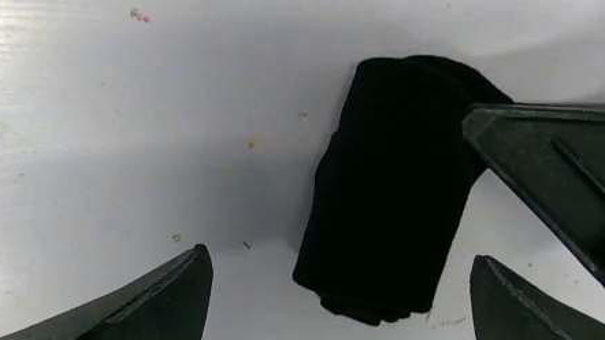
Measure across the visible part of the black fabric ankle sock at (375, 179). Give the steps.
True span ≈ 5.4 cm
Edges: (322, 159), (461, 213)
Span in pixels = sqrt((461 - 322)^2 + (213 - 159)^2) = 149 px
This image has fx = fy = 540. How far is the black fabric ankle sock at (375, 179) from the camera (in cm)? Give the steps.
Depth = focal length * true span / span in pixels = 540 * 5.4 / 149 = 19.6 cm
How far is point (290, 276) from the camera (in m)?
0.217
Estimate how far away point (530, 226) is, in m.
0.272
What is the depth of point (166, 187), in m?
0.187
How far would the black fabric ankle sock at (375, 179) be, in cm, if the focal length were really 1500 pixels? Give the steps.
Depth = focal length * true span / span in pixels = 1500 * 5.4 / 149 = 54.4 cm
